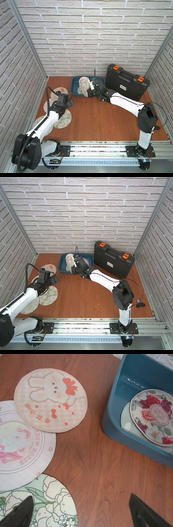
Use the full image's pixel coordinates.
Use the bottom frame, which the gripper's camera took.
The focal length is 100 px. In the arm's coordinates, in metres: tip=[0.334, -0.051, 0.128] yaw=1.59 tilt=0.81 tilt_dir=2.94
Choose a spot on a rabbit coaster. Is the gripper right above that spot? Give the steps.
Rabbit coaster: at (50, 400)
Spot straight below the gripper: (69, 486)
Offset right in the picture ≈ -0.056 m
Offset up in the picture ≈ 0.188 m
Picture right, in the arm's axes = (cos(yaw), sin(yaw)) = (cos(1.59), sin(1.59)) = (-0.019, 1.000)
Picture up, in the arm's axes = (-sin(yaw), cos(yaw)) = (-1.000, -0.019)
Move = offset right × picture right + offset up × picture up = -0.056 × (-0.019, 1.000) + 0.188 × (-1.000, -0.019) = (-0.187, -0.060) m
Goal = tip + move = (0.334, -0.051) + (-0.187, -0.060) = (0.147, -0.111) m
Distance to move = √((-0.187)² + (-0.060)²) = 0.196 m
Lined up (within 0.02 m)? 0.196 ≥ 0.02, so no
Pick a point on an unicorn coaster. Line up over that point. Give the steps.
Unicorn coaster: at (4, 444)
Spot straight below the gripper: (69, 486)
Offset right in the picture ≈ -0.135 m
Offset up in the picture ≈ 0.077 m
Picture right, in the arm's axes = (cos(yaw), sin(yaw)) = (cos(1.59), sin(1.59)) = (-0.019, 1.000)
Picture up, in the arm's axes = (-sin(yaw), cos(yaw)) = (-1.000, -0.019)
Move = offset right × picture right + offset up × picture up = -0.135 × (-0.019, 1.000) + 0.077 × (-1.000, -0.019) = (-0.074, -0.136) m
Goal = tip + move = (0.334, -0.051) + (-0.074, -0.136) = (0.260, -0.187) m
Distance to move = √((-0.074)² + (-0.136)²) = 0.155 m
Lined up before the move (within 0.02 m)? 0.155 ≥ 0.02, so no
